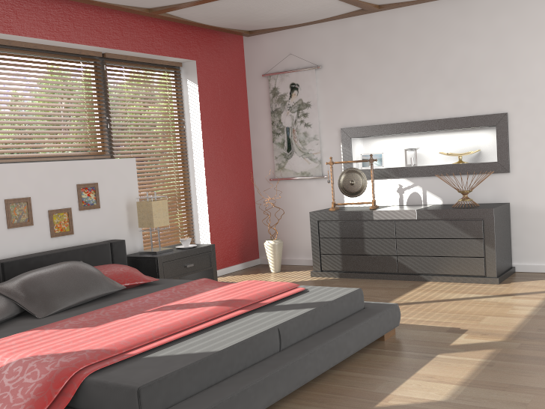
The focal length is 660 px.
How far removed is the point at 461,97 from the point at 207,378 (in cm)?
401

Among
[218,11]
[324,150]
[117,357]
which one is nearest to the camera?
[117,357]

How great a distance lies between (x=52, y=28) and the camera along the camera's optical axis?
5058 millimetres

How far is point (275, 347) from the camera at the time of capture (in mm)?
3138

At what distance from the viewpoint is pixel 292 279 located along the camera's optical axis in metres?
6.09

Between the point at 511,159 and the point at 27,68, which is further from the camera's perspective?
the point at 511,159

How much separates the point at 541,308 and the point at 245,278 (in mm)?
2873

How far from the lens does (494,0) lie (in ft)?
18.3

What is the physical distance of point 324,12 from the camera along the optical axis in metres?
5.80

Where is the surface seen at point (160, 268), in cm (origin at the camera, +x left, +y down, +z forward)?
(86, 50, 516)

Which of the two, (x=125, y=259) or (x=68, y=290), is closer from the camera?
(x=68, y=290)

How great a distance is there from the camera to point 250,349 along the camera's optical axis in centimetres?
297

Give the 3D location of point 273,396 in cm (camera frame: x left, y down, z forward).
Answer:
(-1, 83, 284)

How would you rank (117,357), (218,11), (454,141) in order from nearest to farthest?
(117,357) → (218,11) → (454,141)

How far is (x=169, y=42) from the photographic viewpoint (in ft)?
20.1

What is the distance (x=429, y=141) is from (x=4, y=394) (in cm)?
465

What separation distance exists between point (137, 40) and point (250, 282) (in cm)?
272

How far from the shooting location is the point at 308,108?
21.9ft

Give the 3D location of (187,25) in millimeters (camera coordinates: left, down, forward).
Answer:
(796, -1677, 6323)

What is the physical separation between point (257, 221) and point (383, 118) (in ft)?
5.94

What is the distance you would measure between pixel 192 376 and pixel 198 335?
0.46 meters

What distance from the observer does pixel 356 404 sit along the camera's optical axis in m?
2.89

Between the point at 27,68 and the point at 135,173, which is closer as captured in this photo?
the point at 27,68
